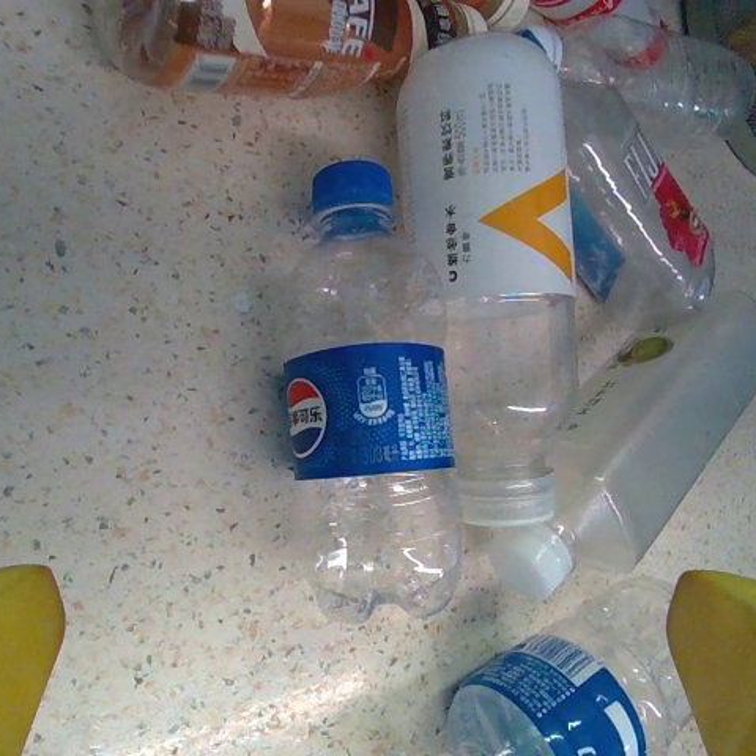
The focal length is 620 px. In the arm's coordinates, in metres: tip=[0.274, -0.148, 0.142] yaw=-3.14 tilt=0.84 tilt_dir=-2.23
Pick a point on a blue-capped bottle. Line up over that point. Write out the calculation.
Blue-capped bottle: at (377, 515)
Going straight down, the gripper lands at: (140, 531)
Offset right in the image ≈ 0.060 m
Offset up in the image ≈ 0.006 m
Image right, in the arm's axes = (cos(yaw), sin(yaw)) = (cos(-3.14), sin(-3.14)) = (-1.000, -0.002)
Image up, in the arm's axes = (-sin(yaw), cos(yaw)) = (0.002, -1.000)
Move = offset right × image right + offset up × image up = 0.060 × (-1.000, -0.002) + 0.006 × (0.002, -1.000) = (-0.060, -0.006) m
New position = tip + move = (0.274, -0.148) + (-0.060, -0.006) = (0.214, -0.154) m
Distance to move = √((-0.060)² + (-0.006)²) = 0.060 m
Lined up to begin with (within 0.02 m)? 0.060 ≥ 0.02, so no
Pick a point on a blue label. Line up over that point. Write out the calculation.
Blue label: at (366, 402)
Going straight down, the gripper lands at: (140, 531)
Offset right in the image ≈ 0.054 m
Offset up in the image ≈ 0.041 m
Image right, in the arm's axes = (cos(yaw), sin(yaw)) = (cos(-3.14), sin(-3.14)) = (-1.000, -0.002)
Image up, in the arm's axes = (-sin(yaw), cos(yaw)) = (0.002, -1.000)
Move = offset right × image right + offset up × image up = 0.054 × (-1.000, -0.002) + 0.041 × (0.002, -1.000) = (-0.054, -0.041) m
New position = tip + move = (0.274, -0.148) + (-0.054, -0.041) = (0.220, -0.189) m
Distance to move = √((-0.054)² + (-0.041)²) = 0.068 m
Lined up to begin with (within 0.02 m)? 0.068 ≥ 0.02, so no
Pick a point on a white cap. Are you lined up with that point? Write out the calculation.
White cap: at (531, 558)
Going straight down, the gripper lands at: (140, 531)
Offset right in the image ≈ 0.141 m
Offset up in the image ≈ -0.014 m
Image right, in the arm's axes = (cos(yaw), sin(yaw)) = (cos(-3.14), sin(-3.14)) = (-1.000, -0.002)
Image up, in the arm's axes = (-sin(yaw), cos(yaw)) = (0.002, -1.000)
Move = offset right × image right + offset up × image up = 0.141 × (-1.000, -0.002) + (-0.014) × (0.002, -1.000) = (-0.141, 0.014) m
New position = tip + move = (0.274, -0.148) + (-0.141, 0.014) = (0.133, -0.134) m
Distance to move = √((-0.141)² + 0.014²) = 0.142 m
Lined up (within 0.02 m)? 0.142 ≥ 0.02, so no
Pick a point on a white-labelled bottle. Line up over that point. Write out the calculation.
White-labelled bottle: at (482, 129)
Going straight down, the gripper lands at: (140, 531)
Offset right in the image ≈ 0.099 m
Offset up in the image ≈ 0.144 m
Image right, in the arm's axes = (cos(yaw), sin(yaw)) = (cos(-3.14), sin(-3.14)) = (-1.000, -0.002)
Image up, in the arm's axes = (-sin(yaw), cos(yaw)) = (0.002, -1.000)
Move = offset right × image right + offset up × image up = 0.099 × (-1.000, -0.002) + 0.144 × (0.002, -1.000) = (-0.099, -0.144) m
New position = tip + move = (0.274, -0.148) + (-0.099, -0.144) = (0.175, -0.292) m
Distance to move = √((-0.099)² + (-0.144)²) = 0.175 m
Lined up to begin with (within 0.02 m)? 0.175 ≥ 0.02, so no
